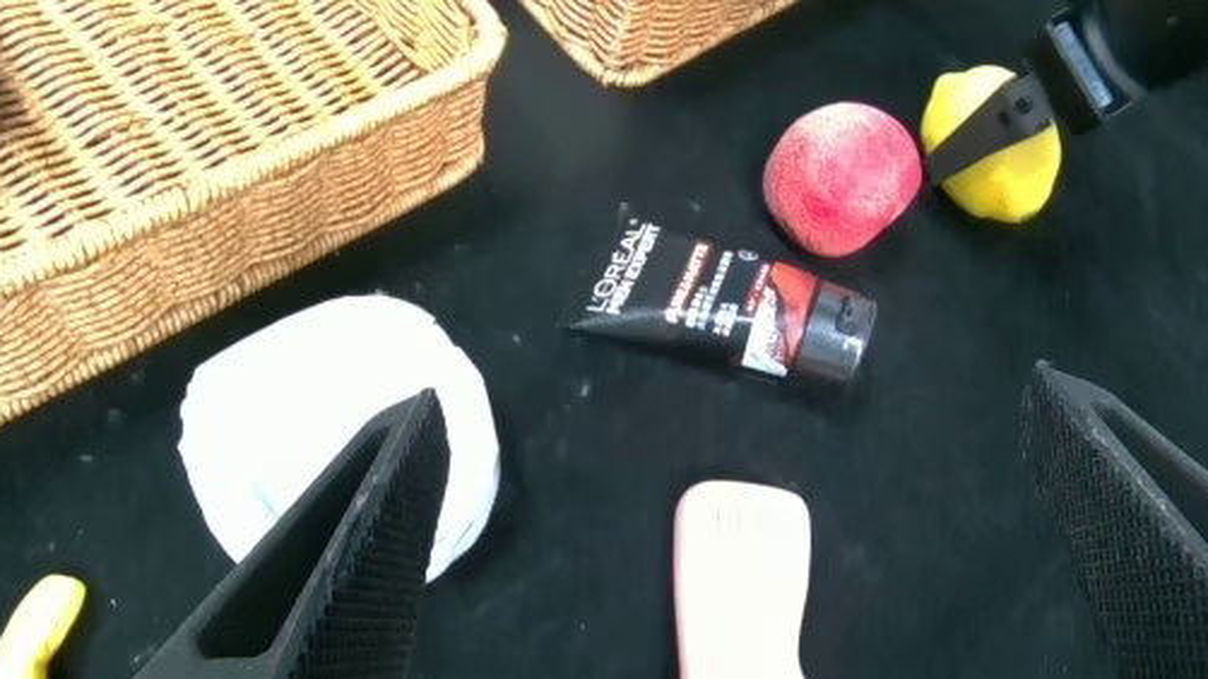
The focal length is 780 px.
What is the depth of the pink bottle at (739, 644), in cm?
29.7
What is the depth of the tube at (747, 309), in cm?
34.5
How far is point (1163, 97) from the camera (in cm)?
55.0
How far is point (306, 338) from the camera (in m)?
0.269
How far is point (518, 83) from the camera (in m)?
0.380
